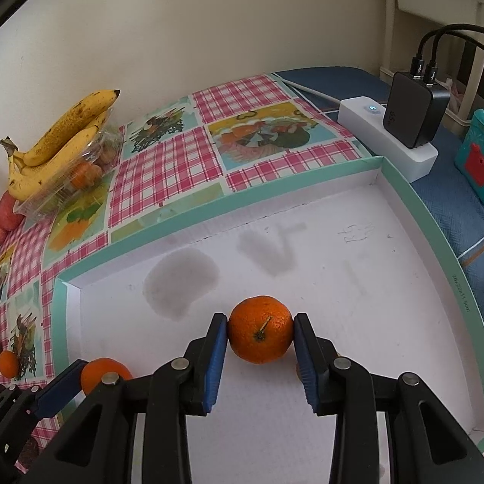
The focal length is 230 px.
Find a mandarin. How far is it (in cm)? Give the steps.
Pixel: (260, 325)
Opposite edges: (254, 297), (266, 362)
Apparent size = sqrt((266 - 254)^2 + (362 - 297)^2) = 66 px
Actual size: about 3.5 cm
Distance = focal length * actual size / apparent size = 230 * 3.5 / 66 = 12.2 cm
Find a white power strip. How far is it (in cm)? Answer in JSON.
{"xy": [361, 116], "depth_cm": 19.0}
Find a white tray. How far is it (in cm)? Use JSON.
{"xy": [340, 250], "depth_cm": 15.6}
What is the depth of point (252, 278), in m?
0.157
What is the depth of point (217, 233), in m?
0.174
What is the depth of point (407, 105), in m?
0.135
